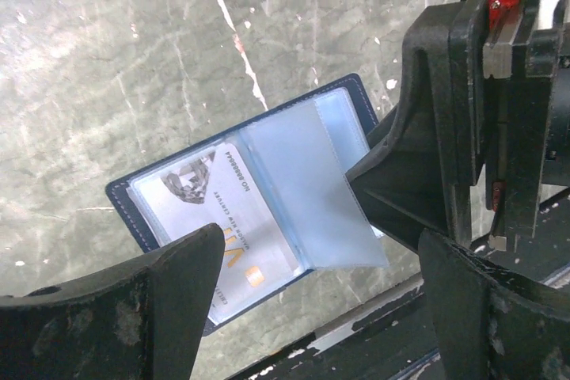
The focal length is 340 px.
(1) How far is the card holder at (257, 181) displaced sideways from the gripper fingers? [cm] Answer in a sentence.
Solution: With respect to the gripper tips, the lateral displacement of the card holder at (257, 181) is 3.9 cm left.
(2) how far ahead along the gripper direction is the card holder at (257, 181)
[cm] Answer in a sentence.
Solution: The fingertips would draw level with the card holder at (257, 181) after a forward move of 4.9 cm.
